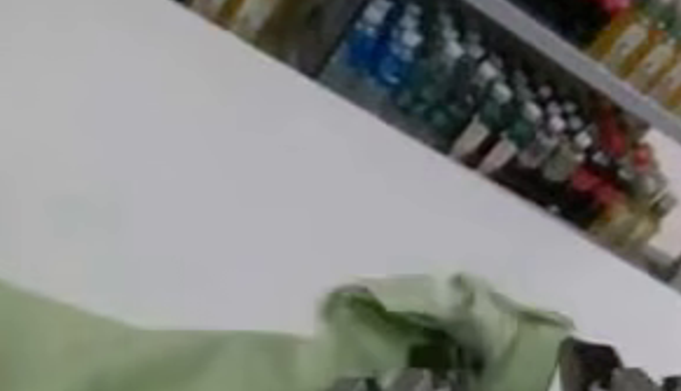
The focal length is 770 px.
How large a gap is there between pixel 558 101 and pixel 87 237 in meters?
1.46

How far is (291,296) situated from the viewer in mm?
383

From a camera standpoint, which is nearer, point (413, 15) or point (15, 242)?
point (15, 242)

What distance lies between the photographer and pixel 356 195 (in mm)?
478

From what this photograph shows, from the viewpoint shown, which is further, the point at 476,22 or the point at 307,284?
the point at 476,22

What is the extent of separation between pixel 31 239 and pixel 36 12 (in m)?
0.15

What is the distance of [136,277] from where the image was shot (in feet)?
1.12

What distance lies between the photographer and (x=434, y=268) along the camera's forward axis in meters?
0.47

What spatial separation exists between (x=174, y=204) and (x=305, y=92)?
167 millimetres

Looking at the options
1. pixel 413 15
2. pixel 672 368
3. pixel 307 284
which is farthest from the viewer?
pixel 413 15

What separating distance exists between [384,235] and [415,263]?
25 mm

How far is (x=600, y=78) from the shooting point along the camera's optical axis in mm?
1457

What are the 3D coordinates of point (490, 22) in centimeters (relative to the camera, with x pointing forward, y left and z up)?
(163.7, -32.6, 37.5)

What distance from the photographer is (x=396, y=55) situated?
56.12 inches

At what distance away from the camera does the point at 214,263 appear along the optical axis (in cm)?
37.1

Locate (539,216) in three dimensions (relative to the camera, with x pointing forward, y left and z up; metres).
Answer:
(0.601, -0.159, -0.017)

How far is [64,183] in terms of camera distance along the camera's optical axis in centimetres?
35.4
